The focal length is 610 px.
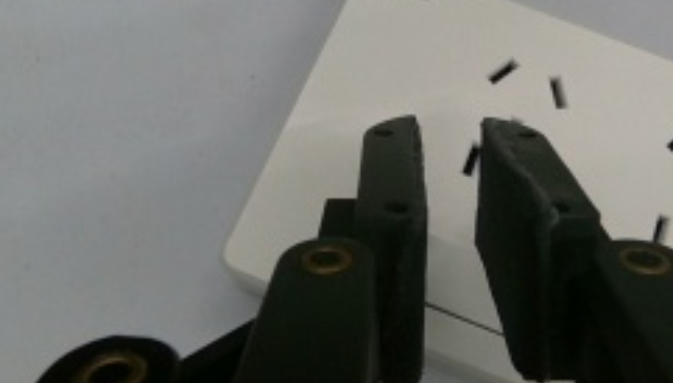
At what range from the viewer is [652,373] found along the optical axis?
0.182 ft

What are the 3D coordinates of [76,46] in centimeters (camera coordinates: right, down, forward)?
(-6.9, -3.9, 17.1)

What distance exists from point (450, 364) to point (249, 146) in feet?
0.25

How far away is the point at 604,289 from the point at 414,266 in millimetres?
24

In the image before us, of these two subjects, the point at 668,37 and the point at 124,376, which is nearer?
the point at 124,376

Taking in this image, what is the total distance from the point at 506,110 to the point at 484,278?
3.9 centimetres

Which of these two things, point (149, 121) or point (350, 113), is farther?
point (149, 121)

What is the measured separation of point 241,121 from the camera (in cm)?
16.2

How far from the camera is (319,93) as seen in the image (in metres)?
0.14

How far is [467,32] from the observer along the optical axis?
0.458 feet

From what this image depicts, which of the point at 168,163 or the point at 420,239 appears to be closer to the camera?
the point at 420,239

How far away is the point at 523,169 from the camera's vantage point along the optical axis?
8.3 centimetres

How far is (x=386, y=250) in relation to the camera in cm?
7.9

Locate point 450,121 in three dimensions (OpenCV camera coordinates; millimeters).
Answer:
(26, -16, 134)

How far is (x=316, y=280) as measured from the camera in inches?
2.83

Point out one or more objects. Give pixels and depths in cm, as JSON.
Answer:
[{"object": "white power strip", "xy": [654, 166], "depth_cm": 12.8}]

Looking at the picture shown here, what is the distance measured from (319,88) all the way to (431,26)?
1.20 inches

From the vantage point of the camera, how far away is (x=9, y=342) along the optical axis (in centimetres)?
15.0
